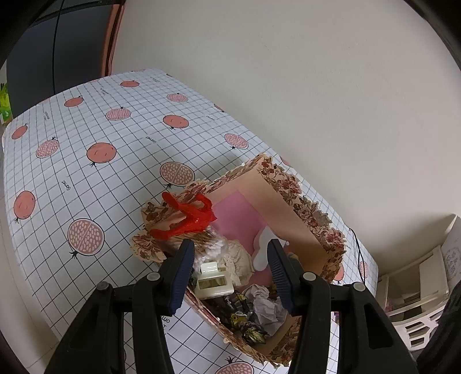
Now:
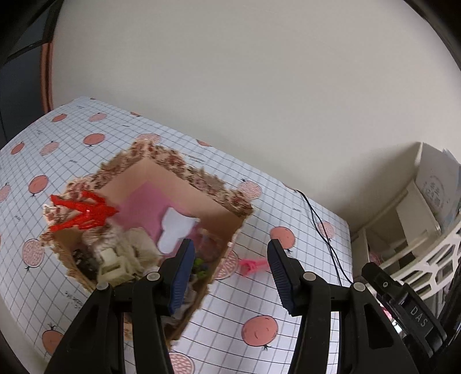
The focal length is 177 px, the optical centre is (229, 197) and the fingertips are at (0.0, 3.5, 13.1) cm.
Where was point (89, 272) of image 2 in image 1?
[191, 287]
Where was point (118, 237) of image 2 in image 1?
[221, 249]
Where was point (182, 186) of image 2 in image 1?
[284, 209]
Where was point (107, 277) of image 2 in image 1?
[210, 293]
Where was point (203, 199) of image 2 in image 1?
[298, 226]
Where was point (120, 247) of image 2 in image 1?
[222, 260]
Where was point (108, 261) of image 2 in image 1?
[207, 274]
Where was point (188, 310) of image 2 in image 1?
[280, 328]
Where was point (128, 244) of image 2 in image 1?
[229, 258]
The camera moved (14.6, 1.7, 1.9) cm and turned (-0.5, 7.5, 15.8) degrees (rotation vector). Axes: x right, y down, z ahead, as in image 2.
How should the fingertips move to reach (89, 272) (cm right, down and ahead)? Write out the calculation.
Match in image 1: (191, 287)
Lens distortion: too large to triangulate
Estimated depth ~ 16.6 cm
Right of the camera ~ -18.8 cm
Down from the camera ~ 10.1 cm
Offset = (right, down, depth) - fingertips = (-18.8, 10.1, 16.6) - (0.0, 3.5, 13.1) = (-18.8, 6.6, 3.5) cm
Between the fingers? no
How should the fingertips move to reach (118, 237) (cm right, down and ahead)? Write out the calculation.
Match in image 1: (221, 249)
Lens distortion: too large to triangulate
Estimated depth ~ 22.6 cm
Right of the camera ~ -16.9 cm
Down from the camera ~ 6.0 cm
Offset = (right, down, depth) - fingertips = (-16.9, 6.0, 22.6) - (0.0, 3.5, 13.1) = (-16.9, 2.5, 9.5) cm
Between the fingers? no
